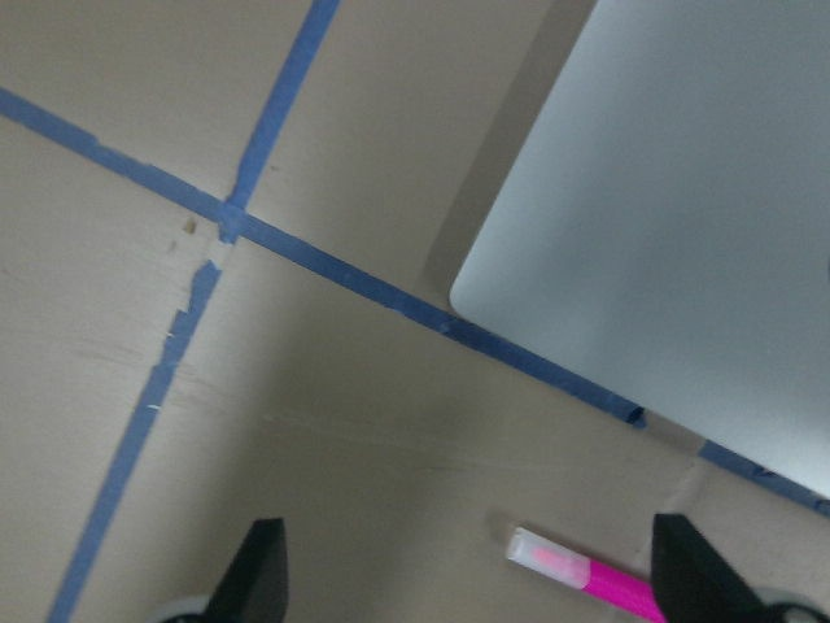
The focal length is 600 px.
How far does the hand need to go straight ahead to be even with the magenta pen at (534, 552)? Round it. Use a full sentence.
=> Ignoring sideways offset, the magenta pen is ahead of the fingertips along the tool axis by 11cm.
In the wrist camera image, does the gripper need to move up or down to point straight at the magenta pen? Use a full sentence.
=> In the gripper's camera frame, the direction toward the magenta pen is down.
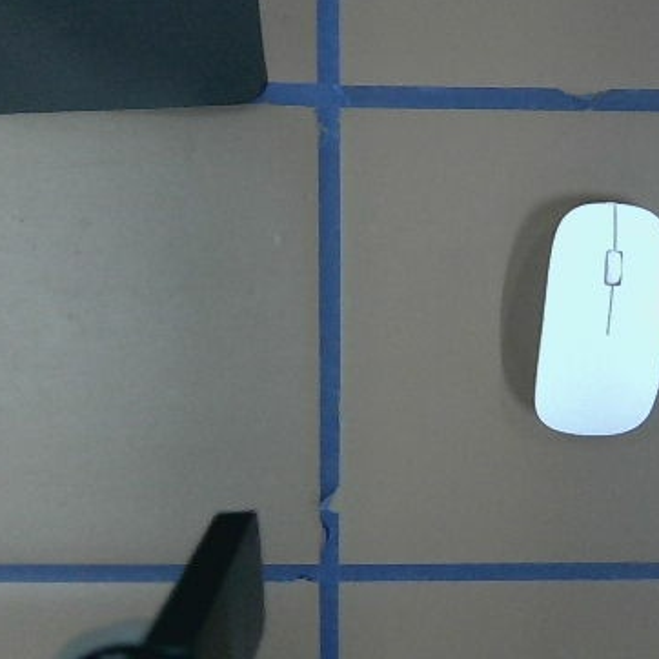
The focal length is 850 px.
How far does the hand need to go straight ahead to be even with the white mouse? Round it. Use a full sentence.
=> Ignoring sideways offset, the white mouse is ahead of the fingertips along the tool axis by 22cm.
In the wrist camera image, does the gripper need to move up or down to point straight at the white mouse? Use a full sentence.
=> In the gripper's camera frame, the direction toward the white mouse is up.
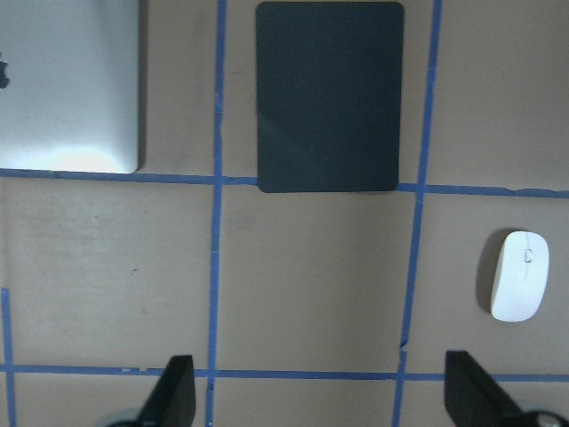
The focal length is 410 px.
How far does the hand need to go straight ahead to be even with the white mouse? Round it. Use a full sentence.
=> Ignoring sideways offset, the white mouse is ahead of the fingertips along the tool axis by 33cm.
